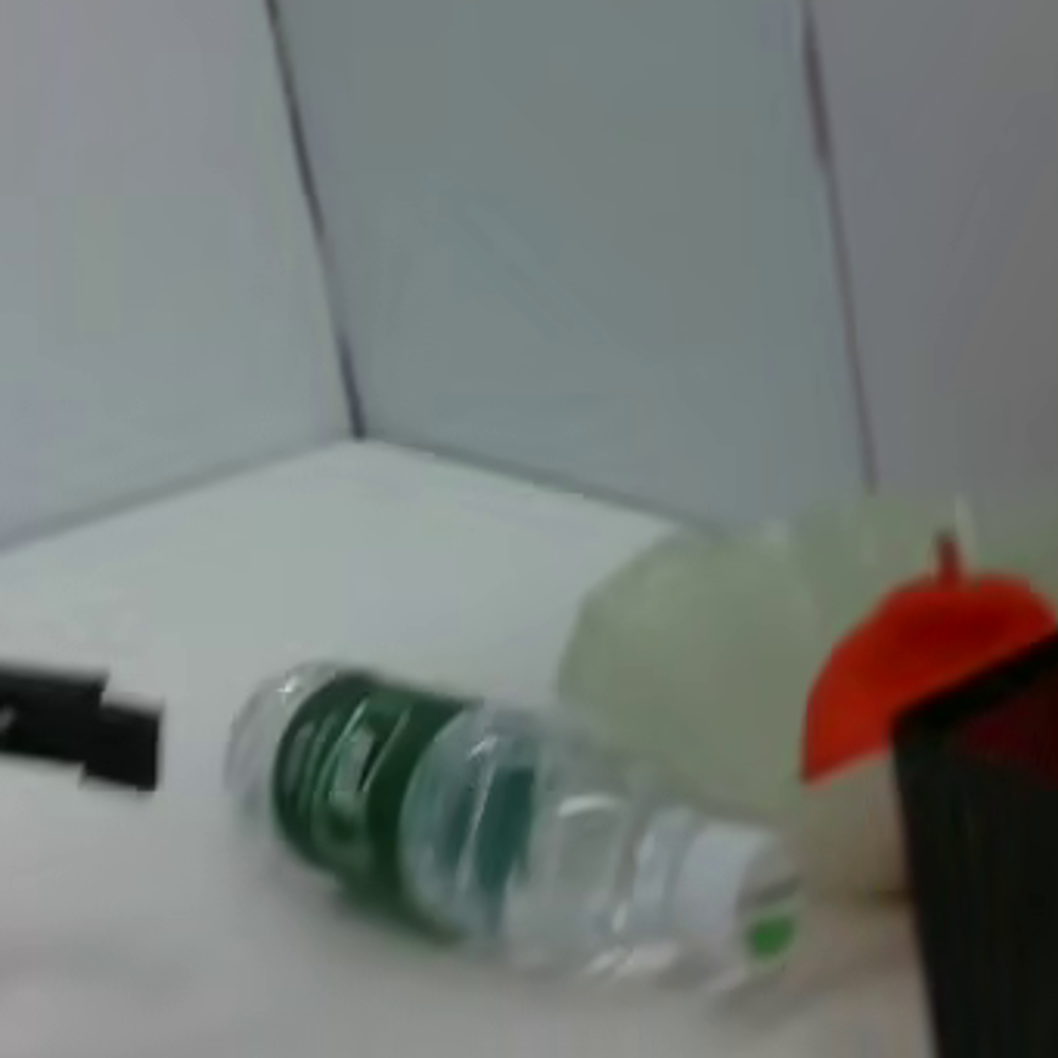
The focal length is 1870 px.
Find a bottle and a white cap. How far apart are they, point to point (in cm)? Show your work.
Bottle: at (491, 826), depth: about 48.0 cm
White cap: at (733, 879), depth: about 43.7 cm
Offset in the image plane: about 5.5 cm
Depth offset = 48.0 - 43.7 = 4.3 cm
Total distance = sqrt(offset in the image plane^2 + depth offset^2) = sqrt(5.5^2 + 4.3^2) = 7.0 cm
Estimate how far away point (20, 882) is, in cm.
58.8
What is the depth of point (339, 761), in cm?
51.6
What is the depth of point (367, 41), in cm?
90.9
